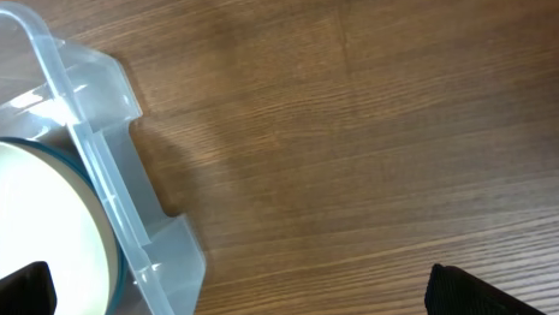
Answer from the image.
Question: please estimate depth for point (173, 313)
Give it in centimeters. Just the number.
Answer: 26

Question: Guess how far point (382, 245) is from the lens. Give it in centimeters. Just the number.
Answer: 37

Question: Any idea how far point (188, 285) is from point (89, 22) (centimeters)? Just the number.
Answer: 26

Question: For this image, determine the depth of point (188, 285). Give it in centimeters. Just the number.
Answer: 35

Question: Camera-to-point (89, 22) range (centimeters)? Just the number.
Answer: 35

Question: How far apart are point (287, 155) and point (186, 230) in real space, point to point (centimeters)? Just the number.
Answer: 12

Question: Please tell me the depth of point (477, 253) as seen from the camera. Give it in centimeters. Just the number.
Answer: 37

Question: What is the distance between the camera and point (186, 230) (centimeters)? Just the number.
Answer: 38

